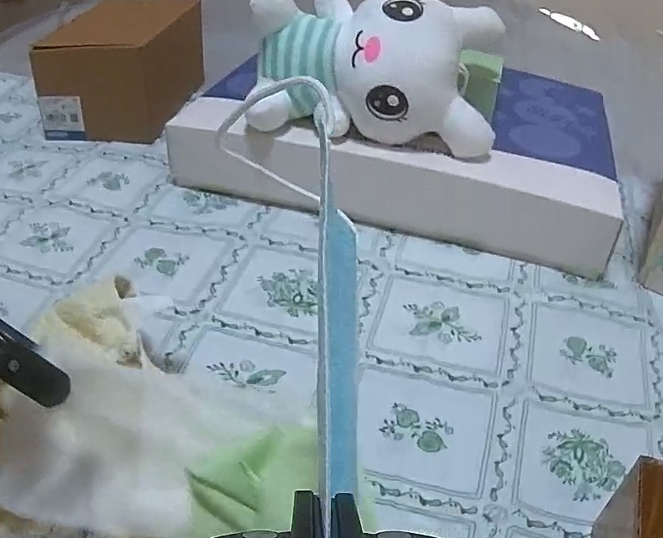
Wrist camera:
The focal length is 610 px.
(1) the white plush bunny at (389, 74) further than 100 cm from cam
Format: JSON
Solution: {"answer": false}
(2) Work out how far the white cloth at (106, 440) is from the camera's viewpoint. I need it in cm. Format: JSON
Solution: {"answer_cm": 26.3}
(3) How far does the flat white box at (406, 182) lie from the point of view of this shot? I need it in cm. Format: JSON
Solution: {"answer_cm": 44.9}
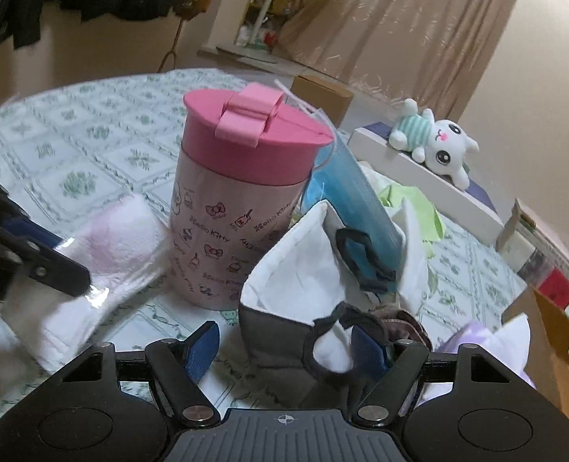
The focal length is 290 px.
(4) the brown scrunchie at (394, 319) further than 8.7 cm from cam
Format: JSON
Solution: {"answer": true}
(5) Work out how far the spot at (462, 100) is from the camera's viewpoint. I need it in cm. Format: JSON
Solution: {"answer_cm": 132.9}
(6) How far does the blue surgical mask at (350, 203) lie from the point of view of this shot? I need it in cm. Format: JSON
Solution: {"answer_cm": 23.3}
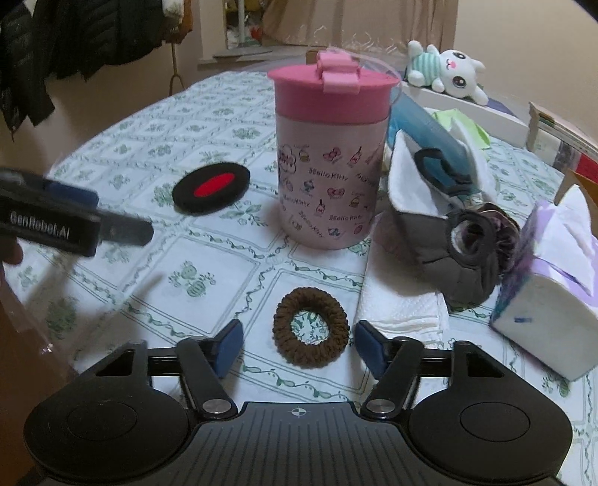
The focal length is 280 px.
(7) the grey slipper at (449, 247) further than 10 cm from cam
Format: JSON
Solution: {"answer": true}
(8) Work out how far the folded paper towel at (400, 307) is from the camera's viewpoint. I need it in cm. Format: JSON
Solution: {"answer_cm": 16.0}
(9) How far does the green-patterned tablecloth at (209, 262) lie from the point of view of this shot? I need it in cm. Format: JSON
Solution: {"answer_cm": 21.7}
